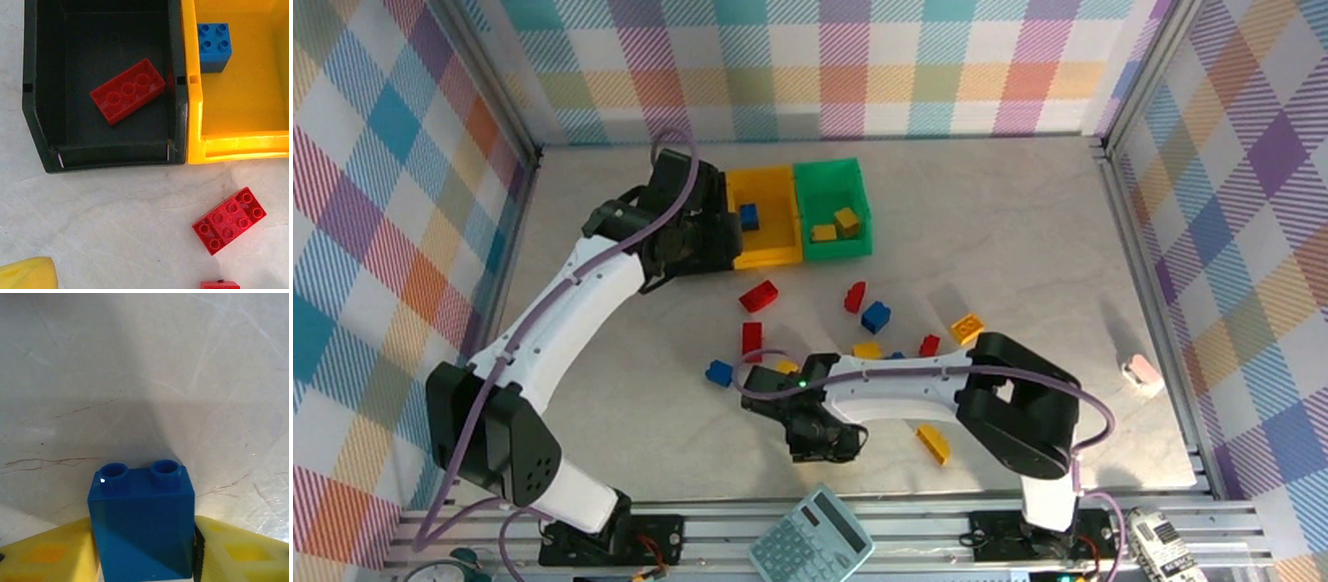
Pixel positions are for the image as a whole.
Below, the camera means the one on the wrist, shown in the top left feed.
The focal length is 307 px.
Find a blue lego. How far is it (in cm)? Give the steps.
Position in the image: (213, 44)
Endpoints: (214, 23), (216, 72)
Size in the image = √((216 − 214)² + (72 − 23)²) = 49 px
Physical size ≈ 4.8 cm
Depth = focal length × physical size / size in the image = 307 × 4.8 / 49 = 30.1 cm
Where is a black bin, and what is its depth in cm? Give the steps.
Position in the image: (40, 119)
Endpoints: (23, 71), (185, 71)
Size in the image = 185 − 23 = 162 px
Physical size ≈ 11.9 cm
Depth = focal length × physical size / size in the image = 307 × 11.9 / 162 = 22.6 cm
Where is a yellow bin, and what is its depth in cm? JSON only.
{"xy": [258, 143], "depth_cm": 26.7}
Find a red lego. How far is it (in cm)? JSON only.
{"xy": [127, 90], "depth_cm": 28.6}
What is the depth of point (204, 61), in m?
0.291
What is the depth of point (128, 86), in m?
0.285
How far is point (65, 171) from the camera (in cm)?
26.1
